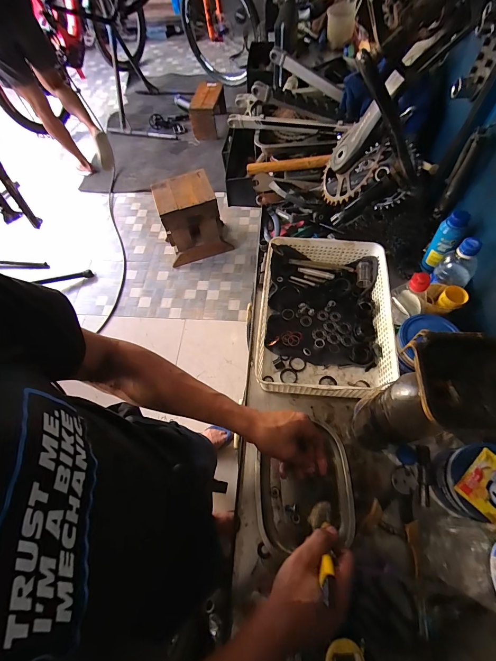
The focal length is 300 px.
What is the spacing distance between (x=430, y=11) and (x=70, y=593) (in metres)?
0.599

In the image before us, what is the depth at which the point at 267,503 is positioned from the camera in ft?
1.637

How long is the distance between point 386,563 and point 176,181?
5.520 feet

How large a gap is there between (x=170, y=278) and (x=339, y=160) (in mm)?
1445

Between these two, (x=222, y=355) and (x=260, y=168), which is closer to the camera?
(x=260, y=168)

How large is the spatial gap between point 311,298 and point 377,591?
0.517 metres

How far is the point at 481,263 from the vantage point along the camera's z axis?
0.537m

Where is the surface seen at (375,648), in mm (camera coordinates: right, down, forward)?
(176, 438, 410)

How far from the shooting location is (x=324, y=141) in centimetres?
76.3

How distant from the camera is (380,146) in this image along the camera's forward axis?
17.27 inches

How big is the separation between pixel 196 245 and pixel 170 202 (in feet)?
0.893

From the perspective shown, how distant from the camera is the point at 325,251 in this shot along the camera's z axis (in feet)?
2.178

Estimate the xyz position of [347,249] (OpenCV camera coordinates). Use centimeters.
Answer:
(21.9, -17.8, 65.5)

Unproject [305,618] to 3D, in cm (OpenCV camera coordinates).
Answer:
(6.4, 31.6, 32.6)

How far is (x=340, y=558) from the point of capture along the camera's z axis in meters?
0.378

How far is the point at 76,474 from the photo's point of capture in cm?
24.1

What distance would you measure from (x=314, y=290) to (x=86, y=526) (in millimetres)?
571

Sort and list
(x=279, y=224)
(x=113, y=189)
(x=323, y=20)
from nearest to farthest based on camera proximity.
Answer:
(x=279, y=224)
(x=323, y=20)
(x=113, y=189)

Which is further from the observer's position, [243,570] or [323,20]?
[323,20]

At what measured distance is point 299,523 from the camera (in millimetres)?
482

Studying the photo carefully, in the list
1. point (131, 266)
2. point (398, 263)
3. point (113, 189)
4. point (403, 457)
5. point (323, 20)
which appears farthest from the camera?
point (113, 189)

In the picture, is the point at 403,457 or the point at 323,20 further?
the point at 323,20

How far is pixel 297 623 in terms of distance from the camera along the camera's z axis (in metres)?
0.325
